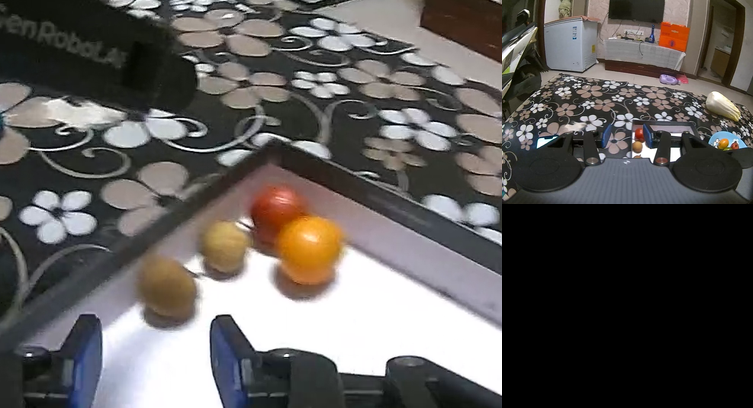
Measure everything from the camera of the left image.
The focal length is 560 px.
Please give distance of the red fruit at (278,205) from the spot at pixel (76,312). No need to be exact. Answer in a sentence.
The vector from the red fruit at (278,205) to the spot at pixel (76,312) has a length of 11 cm.
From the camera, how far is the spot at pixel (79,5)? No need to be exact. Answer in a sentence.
The distance from the camera to the spot at pixel (79,5) is 10 cm.
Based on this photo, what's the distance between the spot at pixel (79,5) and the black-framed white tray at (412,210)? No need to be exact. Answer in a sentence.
The estimated distance from the black-framed white tray at (412,210) to the spot at pixel (79,5) is 21 cm.
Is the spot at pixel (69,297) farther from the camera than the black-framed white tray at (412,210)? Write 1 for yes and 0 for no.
0
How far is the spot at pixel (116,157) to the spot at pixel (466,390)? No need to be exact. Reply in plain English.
Straight-line distance, the spot at pixel (116,157) to the spot at pixel (466,390): 30 cm.
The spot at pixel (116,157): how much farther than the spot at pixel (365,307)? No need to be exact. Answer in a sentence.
Along the optical axis, the spot at pixel (116,157) is offset behind the spot at pixel (365,307) by 8 cm.
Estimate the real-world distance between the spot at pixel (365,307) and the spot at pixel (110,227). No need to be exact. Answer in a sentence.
The distance of the spot at pixel (365,307) from the spot at pixel (110,227) is about 14 cm.
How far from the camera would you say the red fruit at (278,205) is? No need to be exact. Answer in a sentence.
The red fruit at (278,205) lies at roughly 29 cm from the camera.
